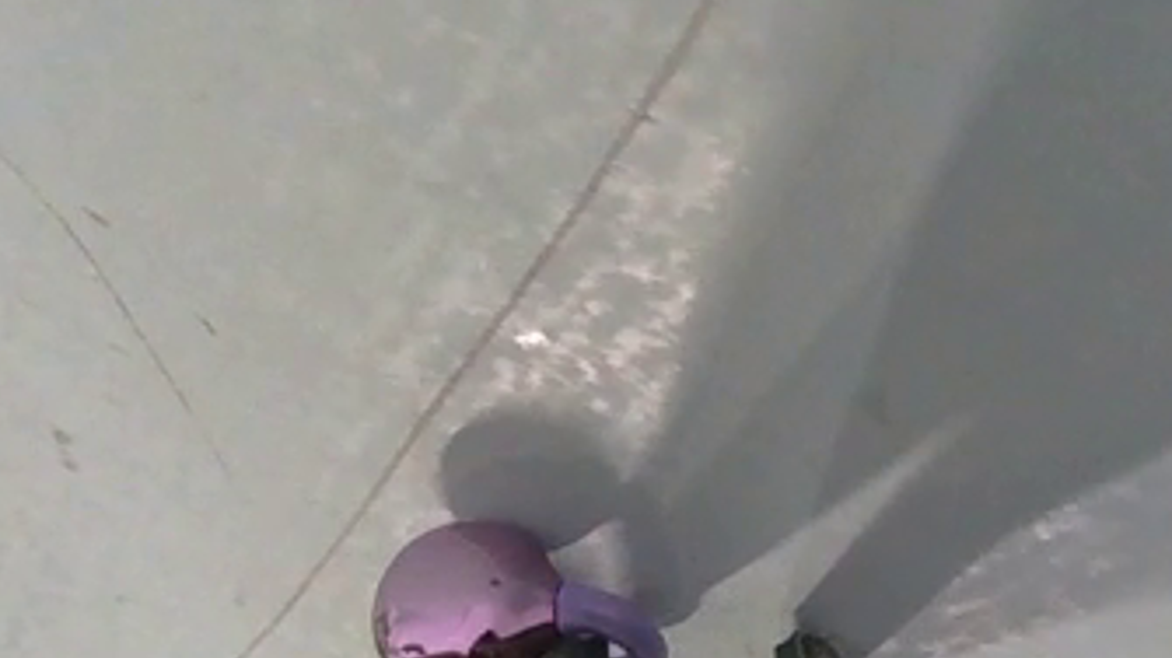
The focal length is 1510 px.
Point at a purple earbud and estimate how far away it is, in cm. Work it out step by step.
Position in the image: (474, 596)
Edge pixels: (379, 640), (609, 594)
Size in the image = √((609 - 379)² + (640 - 594)²) = 235 px
Actual size ≈ 2.3 cm
Distance = focal length · actual size / size in the image = 1510 · 2.3 / 235 = 14.8 cm
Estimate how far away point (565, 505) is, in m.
0.141
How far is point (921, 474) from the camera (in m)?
0.121
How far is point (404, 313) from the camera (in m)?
0.127
